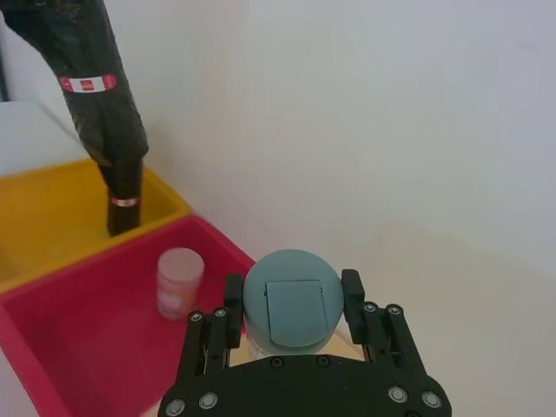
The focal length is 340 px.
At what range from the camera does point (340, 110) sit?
29.9 centimetres

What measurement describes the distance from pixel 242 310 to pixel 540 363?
0.792 ft

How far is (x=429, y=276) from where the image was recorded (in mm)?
292

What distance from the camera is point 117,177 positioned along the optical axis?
406 millimetres

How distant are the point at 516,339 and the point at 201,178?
1.206 feet

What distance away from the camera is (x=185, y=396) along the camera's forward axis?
0.10m

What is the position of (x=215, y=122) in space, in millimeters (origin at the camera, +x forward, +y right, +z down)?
(399, -75, -100)

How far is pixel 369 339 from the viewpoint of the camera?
0.14m

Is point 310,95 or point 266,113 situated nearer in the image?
point 310,95

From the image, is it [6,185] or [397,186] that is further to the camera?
[6,185]

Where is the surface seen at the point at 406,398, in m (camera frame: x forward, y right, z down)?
(0.098, 0.037, 0.055)

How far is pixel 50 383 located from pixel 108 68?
0.25 m

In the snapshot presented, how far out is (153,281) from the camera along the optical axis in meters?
0.44

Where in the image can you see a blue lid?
[294, 300]

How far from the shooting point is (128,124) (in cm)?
26.1

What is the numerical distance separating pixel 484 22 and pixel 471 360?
26.1 cm

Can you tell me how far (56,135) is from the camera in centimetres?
60.6

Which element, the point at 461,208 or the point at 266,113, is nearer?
the point at 461,208
